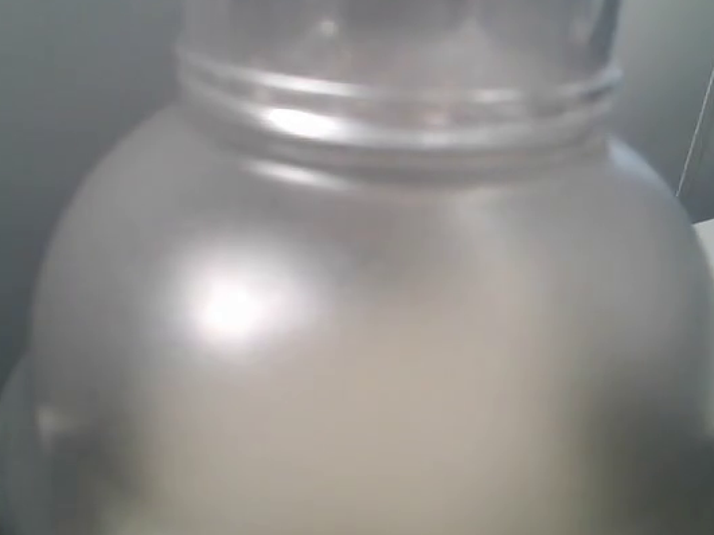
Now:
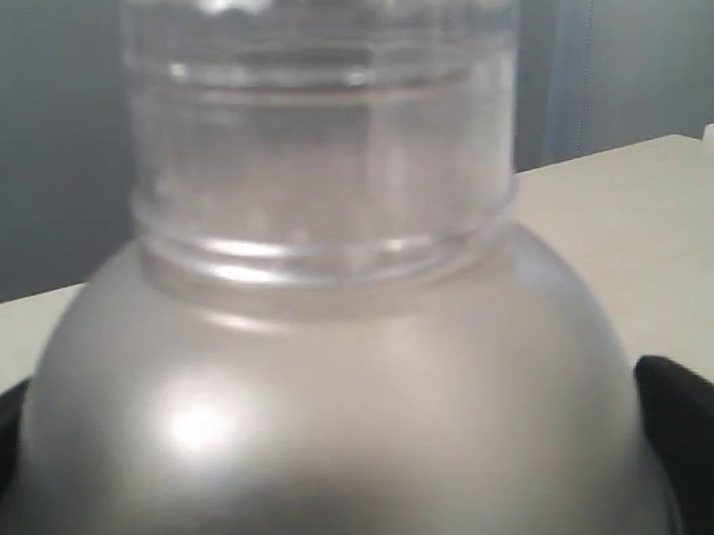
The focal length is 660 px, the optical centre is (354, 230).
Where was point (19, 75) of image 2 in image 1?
[2, 181]
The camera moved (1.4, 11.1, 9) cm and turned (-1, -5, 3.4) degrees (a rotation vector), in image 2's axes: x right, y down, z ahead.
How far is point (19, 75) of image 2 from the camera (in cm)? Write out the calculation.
In image 1: (2, 181)
Lens distortion: small
Without the rotation = (2, 181) rotated by (1, 5, -3.4) degrees = (70, 190)
Parallax in y = 190 - 75 = 115 px
Pixels from centre = 190 - 230 = -40 px
Depth = (focal length * move down - pixels from centre * move ahead) / parallax = (660 * 11.1 - (-40) * 9) / 115 = (7326 - (-360)) / 115 = 7686 / 115 = 66.8 cm
